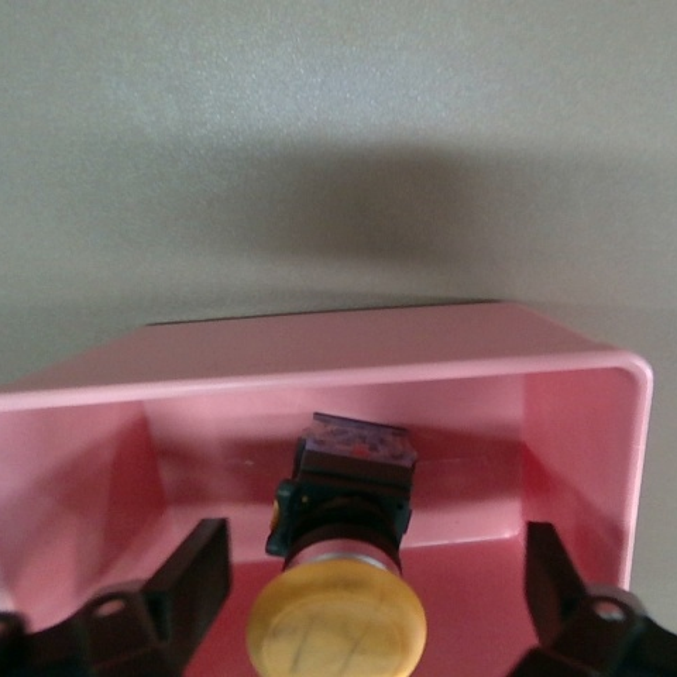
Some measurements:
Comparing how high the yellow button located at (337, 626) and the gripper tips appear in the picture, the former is lower.
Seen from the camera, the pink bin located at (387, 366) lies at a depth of 112 mm.
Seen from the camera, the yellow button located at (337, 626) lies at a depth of 112 mm.
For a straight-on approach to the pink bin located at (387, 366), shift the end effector 4 mm right and 60 mm up.
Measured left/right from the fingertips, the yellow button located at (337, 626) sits 6 mm left.
